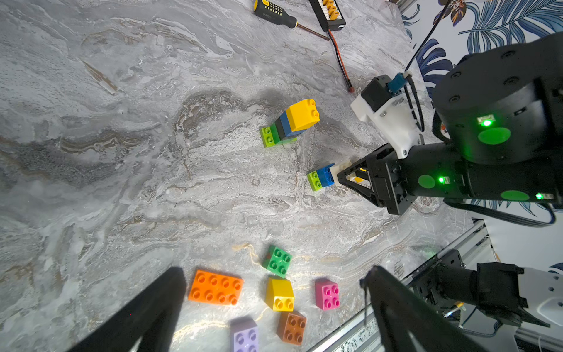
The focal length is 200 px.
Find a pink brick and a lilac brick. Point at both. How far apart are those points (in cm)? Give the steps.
Pink brick: pixel (327, 291), depth ≈ 31.0 cm
Lilac brick: pixel (245, 329), depth ≈ 24.9 cm
Offset in the image plane ≈ 12.0 cm
Depth offset = 31.0 − 24.9 = 6.1 cm
Distance = √(offset in the image plane² + depth offset²) = √(12.0² + 6.1²) = 13.5 cm
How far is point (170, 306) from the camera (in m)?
0.09
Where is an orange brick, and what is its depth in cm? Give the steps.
Position in the image: (215, 289)
Edge pixels: (192, 284), (239, 294)
Size in the image = √((239 − 192)² + (294 − 284)²) = 48 px
Real size ≈ 6.1 cm
Distance = focal length × real size ÷ size in the image = 200 × 6.1 ÷ 48 = 25.4 cm
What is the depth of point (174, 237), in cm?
25.2
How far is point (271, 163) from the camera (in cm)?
33.5
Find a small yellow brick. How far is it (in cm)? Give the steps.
Position in the image: (302, 113)
Edge pixels: (287, 120), (316, 110)
Size in the image = √((316 − 287)² + (120 − 110)²) = 31 px
Real size ≈ 4.1 cm
Distance = focal length × real size ÷ size in the image = 200 × 4.1 ÷ 31 = 26.5 cm
